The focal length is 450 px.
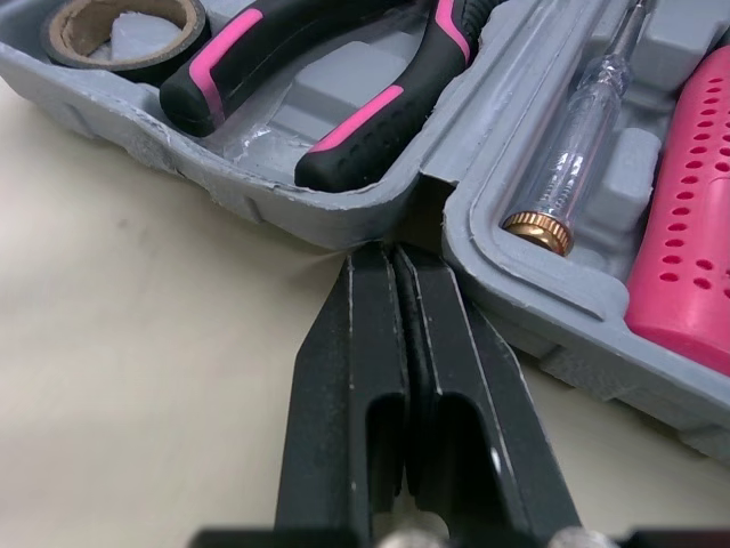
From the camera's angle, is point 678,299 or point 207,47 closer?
point 678,299

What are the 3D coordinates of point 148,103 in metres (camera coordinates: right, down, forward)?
(-0.048, -0.038, 0.098)

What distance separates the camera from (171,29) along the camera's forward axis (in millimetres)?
120

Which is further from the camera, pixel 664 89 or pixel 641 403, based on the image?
pixel 664 89

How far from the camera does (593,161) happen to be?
100 millimetres

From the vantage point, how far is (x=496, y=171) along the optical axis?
84 millimetres

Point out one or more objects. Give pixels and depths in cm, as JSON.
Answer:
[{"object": "black tape roll", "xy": [120, 27], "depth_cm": 11.7}, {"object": "tester screwdriver", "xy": [576, 137], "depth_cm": 10.1}]

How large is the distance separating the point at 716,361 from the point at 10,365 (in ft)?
0.422

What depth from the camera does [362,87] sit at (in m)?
0.117

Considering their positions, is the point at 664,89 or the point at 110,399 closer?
the point at 110,399

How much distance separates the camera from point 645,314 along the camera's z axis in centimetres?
7.4

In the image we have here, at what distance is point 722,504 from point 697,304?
0.130 ft

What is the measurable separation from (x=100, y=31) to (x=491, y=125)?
11.0cm

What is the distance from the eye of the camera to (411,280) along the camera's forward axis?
7.3 cm

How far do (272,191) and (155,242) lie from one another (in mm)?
41

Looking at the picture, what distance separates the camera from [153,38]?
0.116m

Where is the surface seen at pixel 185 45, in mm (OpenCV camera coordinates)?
(-45, -57, 111)

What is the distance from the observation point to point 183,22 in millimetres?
120
